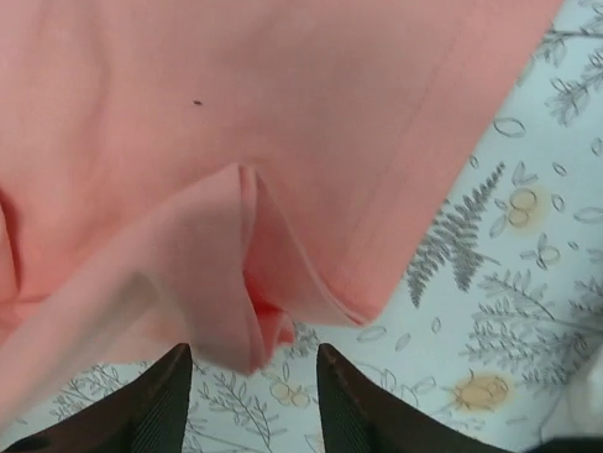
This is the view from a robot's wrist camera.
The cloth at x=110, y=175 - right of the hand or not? no
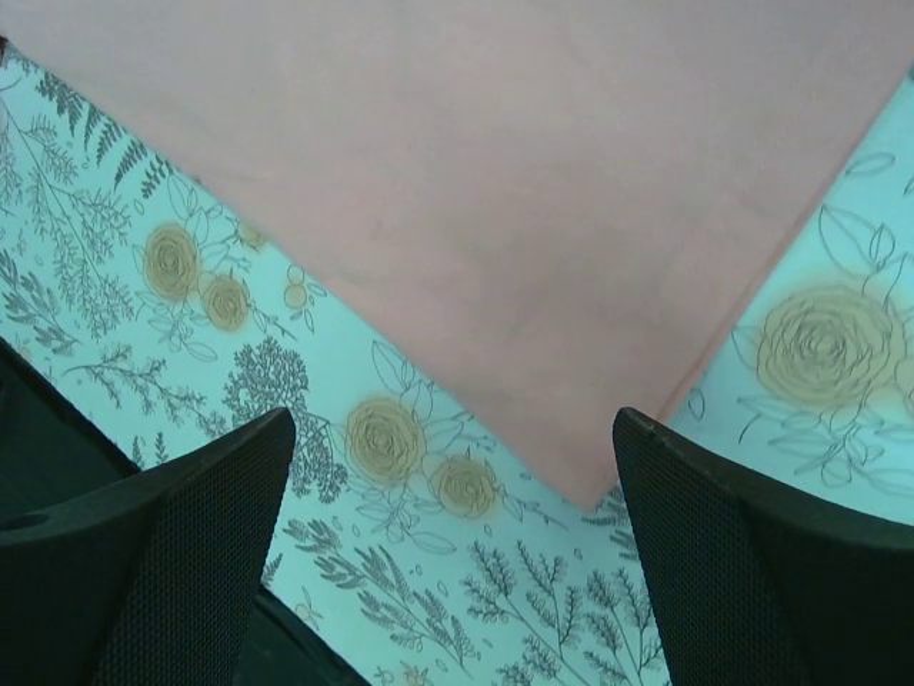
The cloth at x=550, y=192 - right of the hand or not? yes
